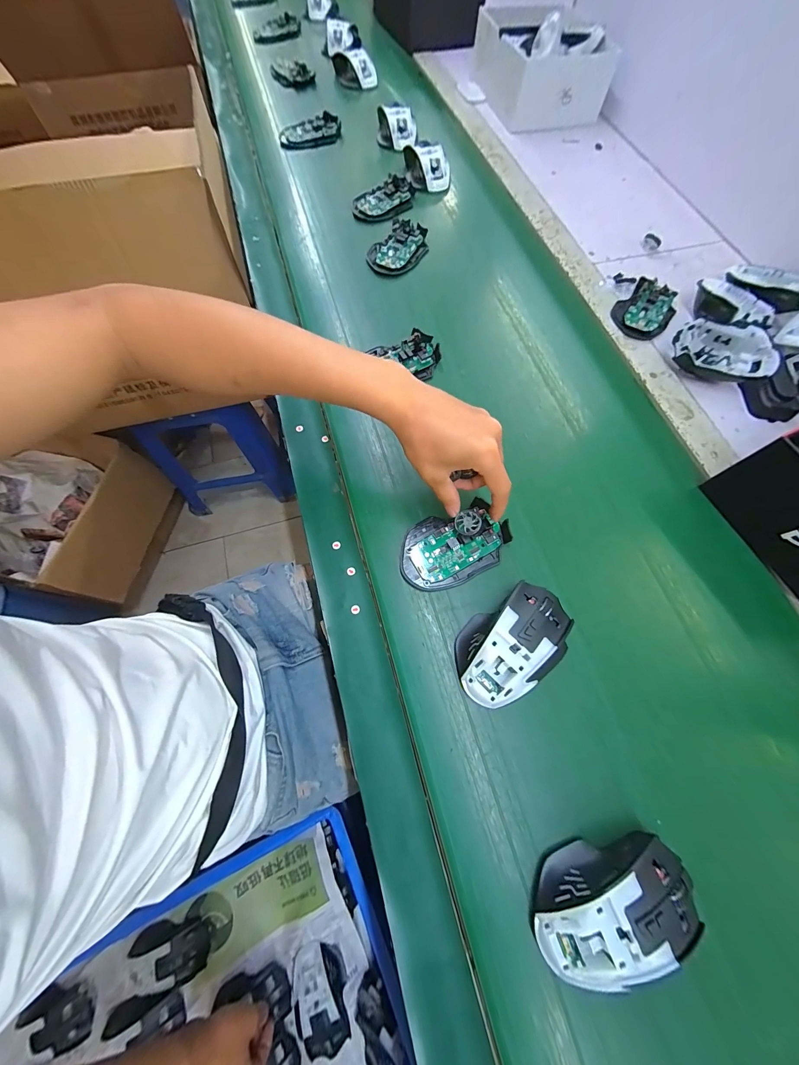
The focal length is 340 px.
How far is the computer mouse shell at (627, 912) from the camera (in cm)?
24.3
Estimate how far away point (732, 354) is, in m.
0.426
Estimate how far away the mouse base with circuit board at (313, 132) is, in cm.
63.8
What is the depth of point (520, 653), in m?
0.288
